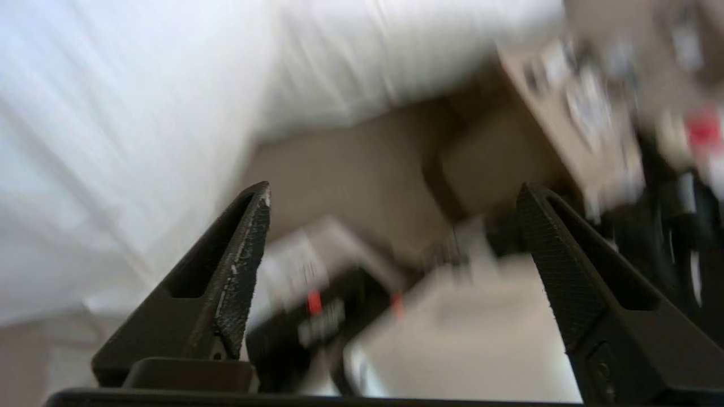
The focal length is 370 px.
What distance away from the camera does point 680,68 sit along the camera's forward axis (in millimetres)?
903

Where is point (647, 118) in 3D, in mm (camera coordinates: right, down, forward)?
(759, -240, 979)

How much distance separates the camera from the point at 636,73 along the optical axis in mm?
966

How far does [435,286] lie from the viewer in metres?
0.47

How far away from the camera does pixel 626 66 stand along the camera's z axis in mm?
960

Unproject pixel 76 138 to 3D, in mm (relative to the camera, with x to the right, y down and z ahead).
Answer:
(-229, -56, 293)

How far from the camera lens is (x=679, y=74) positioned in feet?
2.98

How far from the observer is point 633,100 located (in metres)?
0.97

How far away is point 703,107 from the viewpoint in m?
0.90

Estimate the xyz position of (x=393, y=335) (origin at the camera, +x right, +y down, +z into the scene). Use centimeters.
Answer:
(3.3, 14.0, 40.6)

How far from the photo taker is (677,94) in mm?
925

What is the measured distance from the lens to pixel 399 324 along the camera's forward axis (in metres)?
0.42
